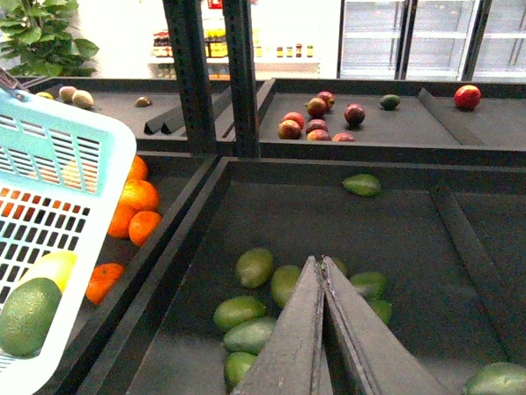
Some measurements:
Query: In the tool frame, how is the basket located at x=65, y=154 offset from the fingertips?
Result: left by 11.0 inches, down by 4.4 inches, forward by 12.5 inches
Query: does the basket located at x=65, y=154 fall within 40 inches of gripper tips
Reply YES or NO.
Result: YES
